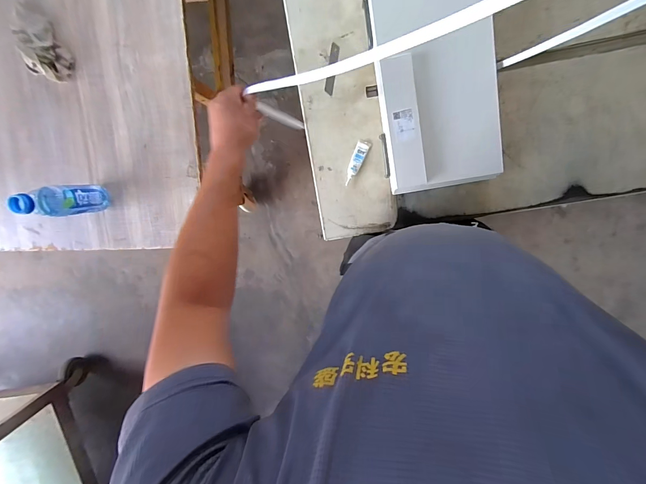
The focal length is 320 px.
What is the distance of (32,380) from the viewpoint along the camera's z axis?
5.123 ft

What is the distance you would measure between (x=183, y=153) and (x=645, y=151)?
98.6 centimetres

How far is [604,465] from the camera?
0.167 metres

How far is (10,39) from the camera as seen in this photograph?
0.680 meters

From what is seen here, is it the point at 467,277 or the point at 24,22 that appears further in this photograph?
the point at 24,22

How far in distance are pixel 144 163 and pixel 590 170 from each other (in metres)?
0.988

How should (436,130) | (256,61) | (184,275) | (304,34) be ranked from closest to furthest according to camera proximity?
1. (184,275)
2. (436,130)
3. (304,34)
4. (256,61)

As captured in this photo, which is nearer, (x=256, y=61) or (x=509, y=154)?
(x=509, y=154)

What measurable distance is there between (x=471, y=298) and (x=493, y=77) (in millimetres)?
493

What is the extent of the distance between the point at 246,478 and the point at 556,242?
1.540 meters

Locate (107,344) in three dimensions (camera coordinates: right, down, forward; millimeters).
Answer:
(-1077, 511, 1587)

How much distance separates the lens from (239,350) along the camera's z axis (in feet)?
4.873

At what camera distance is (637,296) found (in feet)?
4.305

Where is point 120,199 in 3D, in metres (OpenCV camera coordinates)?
(-0.493, -0.104, 0.774)

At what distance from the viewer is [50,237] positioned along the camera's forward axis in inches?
31.53

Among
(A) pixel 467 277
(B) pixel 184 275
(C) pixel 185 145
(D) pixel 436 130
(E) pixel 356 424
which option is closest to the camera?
(E) pixel 356 424

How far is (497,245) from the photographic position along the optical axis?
1.193ft

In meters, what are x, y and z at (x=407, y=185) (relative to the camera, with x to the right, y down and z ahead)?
(0.167, -0.112, 0.626)

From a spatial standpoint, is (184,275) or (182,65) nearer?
(184,275)

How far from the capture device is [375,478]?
0.182 m

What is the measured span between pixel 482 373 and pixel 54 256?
5.950ft

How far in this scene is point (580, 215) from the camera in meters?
1.332

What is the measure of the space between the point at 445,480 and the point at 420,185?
524 millimetres
